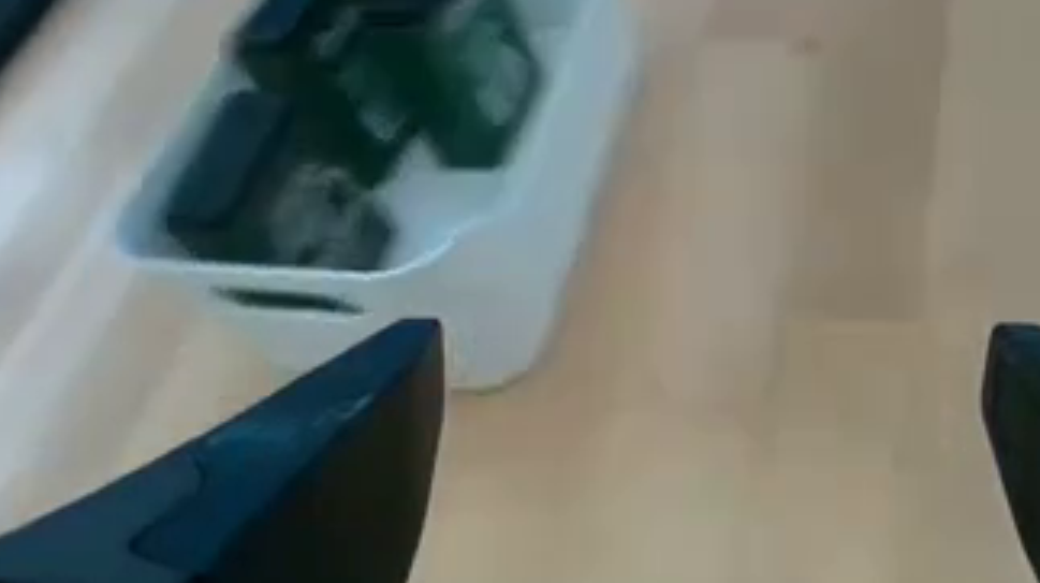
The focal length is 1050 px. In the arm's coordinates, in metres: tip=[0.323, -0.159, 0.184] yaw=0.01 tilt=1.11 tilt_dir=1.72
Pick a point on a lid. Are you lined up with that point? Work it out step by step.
Lid: at (246, 130)
Spot straight below the gripper: below the image
Gap right in the image ≈ -0.161 m
Gap up in the image ≈ 0.191 m
Image right, in the arm's axes = (cos(yaw), sin(yaw)) = (cos(0.01), sin(0.01)) = (1.000, 0.010)
Image up, in the arm's axes = (-sin(yaw), cos(yaw)) = (-0.010, 1.000)
Move = gap right · image right + gap up · image up = -0.161 · (1.000, 0.010) + 0.191 · (-0.010, 1.000) = (-0.163, 0.189) m
New position = tip + move = (0.323, -0.159) + (-0.163, 0.189) = (0.160, 0.030) m
Length of the move = √((-0.163)² + 0.189²) = 0.250 m
Lined up (within 0.02 m)? 0.250 ≥ 0.02, so no
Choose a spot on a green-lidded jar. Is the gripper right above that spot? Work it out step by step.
Green-lidded jar: at (445, 33)
Spot straight below the gripper: below the image
Gap right in the image ≈ -0.100 m
Gap up in the image ≈ 0.236 m
Image right, in the arm's axes = (cos(yaw), sin(yaw)) = (cos(0.01), sin(0.01)) = (1.000, 0.010)
Image up, in the arm's axes = (-sin(yaw), cos(yaw)) = (-0.010, 1.000)
Move = gap right · image right + gap up · image up = -0.100 · (1.000, 0.010) + 0.236 · (-0.010, 1.000) = (-0.102, 0.235) m
New position = tip + move = (0.323, -0.159) + (-0.102, 0.235) = (0.221, 0.076) m
Length of the move = √((-0.102)² + 0.235²) = 0.256 m
Lined up (within 0.02 m)? 0.256 ≥ 0.02, so no
